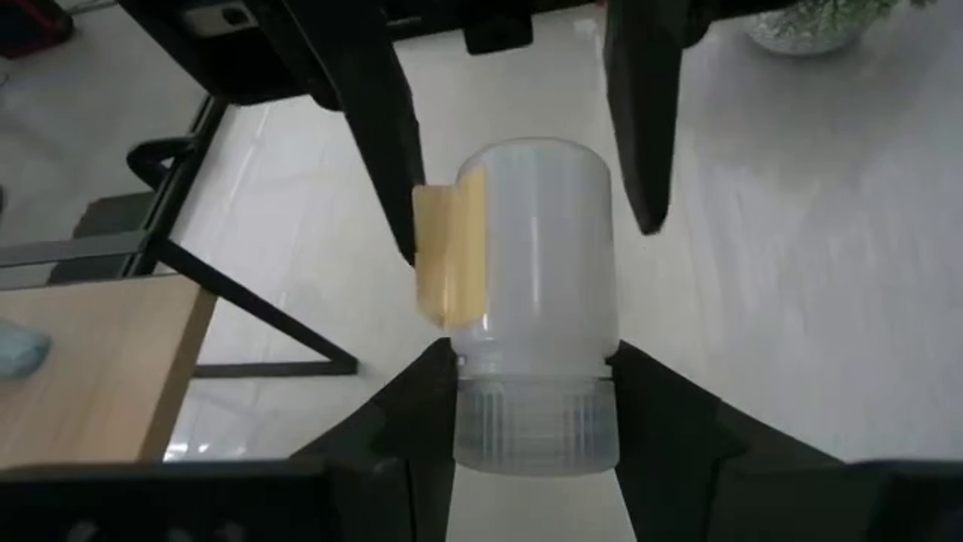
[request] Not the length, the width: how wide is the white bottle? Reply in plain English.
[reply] 37 millimeters wide.
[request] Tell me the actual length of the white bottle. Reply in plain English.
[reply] Probably 57 millimeters.
